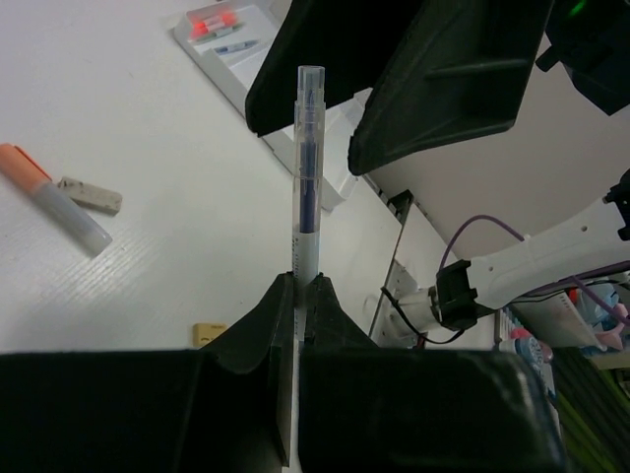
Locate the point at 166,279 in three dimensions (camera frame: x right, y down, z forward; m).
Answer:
(-0.158, 0.044, 0.399)

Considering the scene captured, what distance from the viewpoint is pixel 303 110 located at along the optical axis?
0.121 meters

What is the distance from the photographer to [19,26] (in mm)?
392

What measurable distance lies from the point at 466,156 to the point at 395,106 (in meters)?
0.732

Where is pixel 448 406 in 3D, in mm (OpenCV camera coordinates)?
(10, 14, 31)

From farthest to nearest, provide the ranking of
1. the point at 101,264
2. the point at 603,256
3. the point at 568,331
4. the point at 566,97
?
the point at 568,331, the point at 566,97, the point at 603,256, the point at 101,264

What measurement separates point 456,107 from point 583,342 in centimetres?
112.5

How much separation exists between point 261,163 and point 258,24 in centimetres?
30.8

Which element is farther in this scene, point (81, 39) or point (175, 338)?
point (81, 39)

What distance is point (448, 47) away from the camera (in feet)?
0.378

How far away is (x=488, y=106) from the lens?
0.144 metres

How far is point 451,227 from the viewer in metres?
0.878

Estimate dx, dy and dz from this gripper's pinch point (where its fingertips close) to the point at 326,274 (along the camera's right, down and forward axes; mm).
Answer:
(18, 37, 427)

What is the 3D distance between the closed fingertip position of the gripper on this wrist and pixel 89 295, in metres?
0.279

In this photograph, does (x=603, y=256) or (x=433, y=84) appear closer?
(x=433, y=84)

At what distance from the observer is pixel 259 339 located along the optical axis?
0.277 feet

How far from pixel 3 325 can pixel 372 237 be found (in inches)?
21.11

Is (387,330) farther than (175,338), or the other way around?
(387,330)

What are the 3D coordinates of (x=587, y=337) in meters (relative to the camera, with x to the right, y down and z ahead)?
(0.692, 0.259, 0.984)

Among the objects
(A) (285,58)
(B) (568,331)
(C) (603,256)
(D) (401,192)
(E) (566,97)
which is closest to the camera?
(A) (285,58)

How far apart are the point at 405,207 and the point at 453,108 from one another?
72.6 cm

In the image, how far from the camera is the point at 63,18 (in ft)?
1.412

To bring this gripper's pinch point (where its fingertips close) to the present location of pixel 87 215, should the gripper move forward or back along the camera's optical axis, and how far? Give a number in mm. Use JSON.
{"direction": "forward", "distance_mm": 201}

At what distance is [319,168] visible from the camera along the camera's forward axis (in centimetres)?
12.9

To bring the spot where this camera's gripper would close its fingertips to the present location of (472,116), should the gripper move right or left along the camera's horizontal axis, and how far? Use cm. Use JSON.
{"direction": "right", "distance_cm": 6.4}

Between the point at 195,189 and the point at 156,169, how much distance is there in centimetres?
5.0

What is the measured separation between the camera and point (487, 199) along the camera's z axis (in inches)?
31.93
